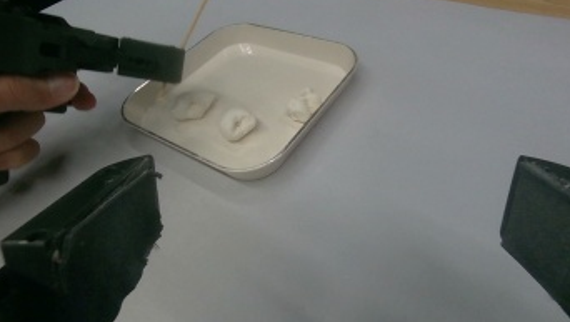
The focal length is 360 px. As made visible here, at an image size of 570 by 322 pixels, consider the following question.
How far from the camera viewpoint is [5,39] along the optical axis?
18.9cm

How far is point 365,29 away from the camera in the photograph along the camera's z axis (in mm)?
338

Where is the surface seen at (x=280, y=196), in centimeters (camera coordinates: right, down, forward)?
(-0.2, 2.1, 22.6)

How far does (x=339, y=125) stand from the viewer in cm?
25.8

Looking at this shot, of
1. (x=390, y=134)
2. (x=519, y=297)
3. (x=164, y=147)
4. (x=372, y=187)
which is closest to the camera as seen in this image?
(x=519, y=297)

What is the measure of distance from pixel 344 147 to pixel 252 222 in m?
0.079

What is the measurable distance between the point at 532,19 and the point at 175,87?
31.9cm

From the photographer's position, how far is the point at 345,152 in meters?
0.240

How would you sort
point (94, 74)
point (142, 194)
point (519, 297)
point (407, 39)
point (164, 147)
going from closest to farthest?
point (142, 194), point (519, 297), point (164, 147), point (407, 39), point (94, 74)

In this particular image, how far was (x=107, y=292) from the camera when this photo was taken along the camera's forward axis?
0.228 feet

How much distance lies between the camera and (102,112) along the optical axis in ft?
1.030

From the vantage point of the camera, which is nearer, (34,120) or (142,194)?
(142,194)

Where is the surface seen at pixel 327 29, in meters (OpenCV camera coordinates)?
(0.042, -0.129, 0.349)

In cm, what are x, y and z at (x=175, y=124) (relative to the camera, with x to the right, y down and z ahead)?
(-8.6, -2.9, 28.6)

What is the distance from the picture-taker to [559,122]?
228 mm

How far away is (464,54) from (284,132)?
164 millimetres

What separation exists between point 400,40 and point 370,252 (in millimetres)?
207

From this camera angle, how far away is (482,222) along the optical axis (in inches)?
7.58

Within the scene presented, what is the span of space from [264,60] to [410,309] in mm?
237

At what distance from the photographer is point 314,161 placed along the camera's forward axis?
240mm

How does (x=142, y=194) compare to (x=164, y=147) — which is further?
(x=164, y=147)

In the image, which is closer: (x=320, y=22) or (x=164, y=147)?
(x=164, y=147)

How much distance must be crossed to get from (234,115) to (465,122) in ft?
0.537
